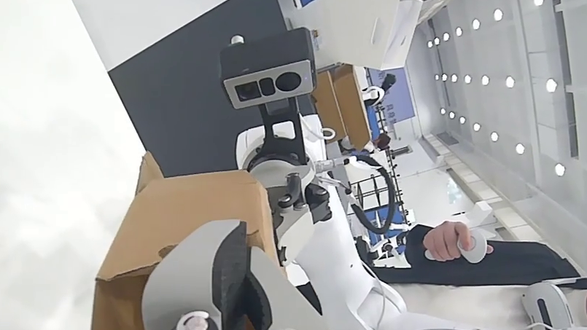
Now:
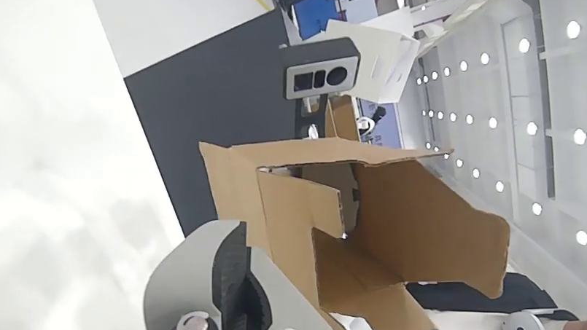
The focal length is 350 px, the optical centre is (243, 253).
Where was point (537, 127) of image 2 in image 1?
[557, 83]
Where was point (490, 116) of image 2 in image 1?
[507, 76]
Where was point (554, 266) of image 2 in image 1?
[579, 228]
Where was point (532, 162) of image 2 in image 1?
[553, 120]
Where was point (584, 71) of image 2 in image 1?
out of view
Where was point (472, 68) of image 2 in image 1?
[485, 26]
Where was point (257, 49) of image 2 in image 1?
[249, 24]
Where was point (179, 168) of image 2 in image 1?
[179, 155]
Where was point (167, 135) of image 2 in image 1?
[164, 122]
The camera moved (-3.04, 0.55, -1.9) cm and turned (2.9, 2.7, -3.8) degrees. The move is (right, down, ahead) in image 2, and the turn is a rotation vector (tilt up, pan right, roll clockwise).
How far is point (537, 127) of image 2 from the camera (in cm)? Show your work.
In image 1: (557, 83)
Lens distortion: too large to triangulate
Depth by eye ~ 508.3 cm
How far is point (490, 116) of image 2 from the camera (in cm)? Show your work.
In image 1: (507, 76)
Lens distortion: too large to triangulate
Depth by eye ~ 598.8 cm
